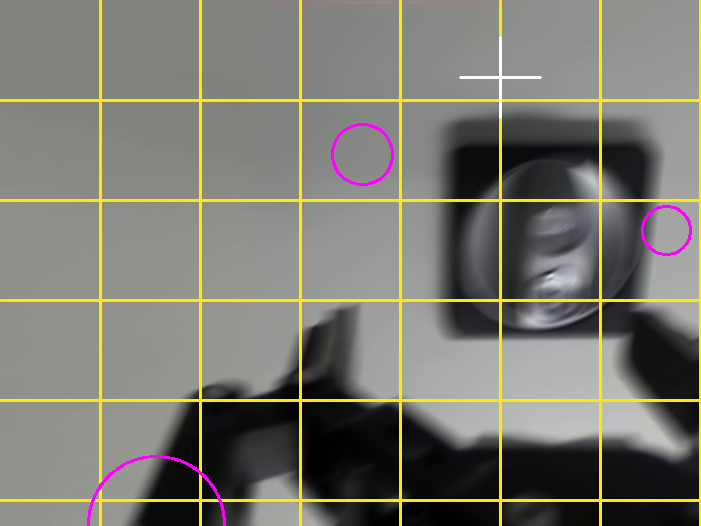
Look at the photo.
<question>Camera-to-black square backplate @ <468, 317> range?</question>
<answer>approx. 22.4 cm</answer>
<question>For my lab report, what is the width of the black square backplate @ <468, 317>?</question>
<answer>approx. 8.8 cm</answer>
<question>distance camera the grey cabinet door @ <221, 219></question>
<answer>approx. 21.6 cm</answer>
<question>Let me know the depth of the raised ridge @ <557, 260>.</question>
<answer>approx. 20.8 cm</answer>
